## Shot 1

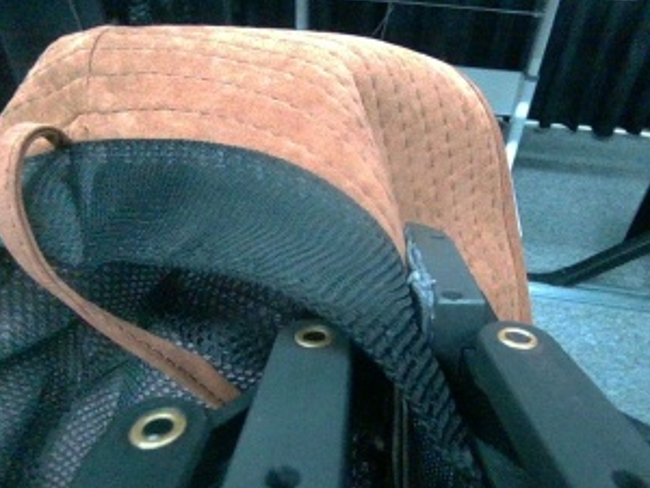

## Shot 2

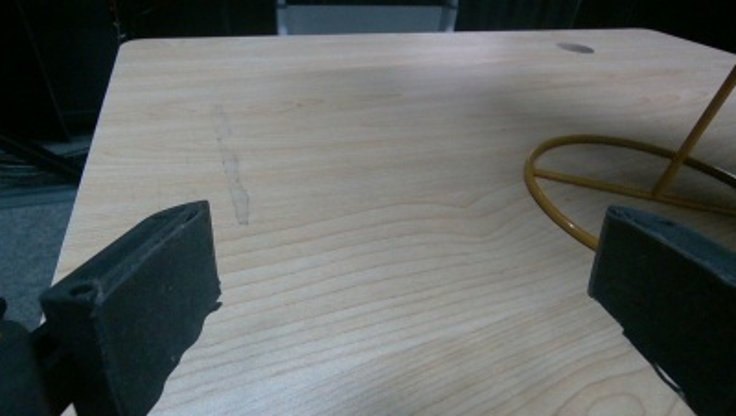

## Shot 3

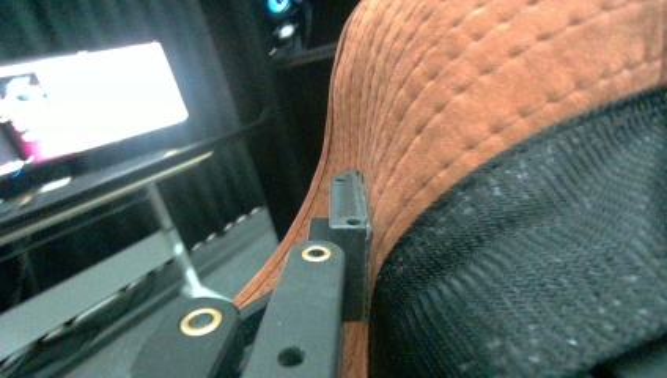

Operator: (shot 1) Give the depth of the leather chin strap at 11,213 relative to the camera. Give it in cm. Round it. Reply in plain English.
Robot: Measured from the camera, the leather chin strap at 11,213 is 8 cm away.
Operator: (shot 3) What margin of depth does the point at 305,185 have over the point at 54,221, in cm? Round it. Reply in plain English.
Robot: The depth of the point at 305,185 exceeds that of the point at 54,221 by 60 cm.
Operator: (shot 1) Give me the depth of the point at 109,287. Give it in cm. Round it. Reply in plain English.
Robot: The point at 109,287 sits 9 cm from the camera.
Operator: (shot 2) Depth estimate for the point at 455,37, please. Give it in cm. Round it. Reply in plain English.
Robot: Along the camera's viewing axis, the point at 455,37 is 54 cm out.
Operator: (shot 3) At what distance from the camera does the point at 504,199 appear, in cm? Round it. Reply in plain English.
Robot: The distance from the camera to the point at 504,199 is 6 cm.
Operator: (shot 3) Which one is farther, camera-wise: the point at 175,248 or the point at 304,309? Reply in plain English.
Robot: Comparing the point at 175,248 with the point at 304,309, the object at greater depth is the point at 175,248.
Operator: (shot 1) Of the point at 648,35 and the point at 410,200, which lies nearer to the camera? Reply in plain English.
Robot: Of the point at 648,35 and the point at 410,200, nearest the camera position is the point at 410,200.
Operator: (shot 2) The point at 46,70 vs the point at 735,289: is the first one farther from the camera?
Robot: yes
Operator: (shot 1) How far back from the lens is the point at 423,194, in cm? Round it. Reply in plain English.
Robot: Measured from the camera, the point at 423,194 is 14 cm away.
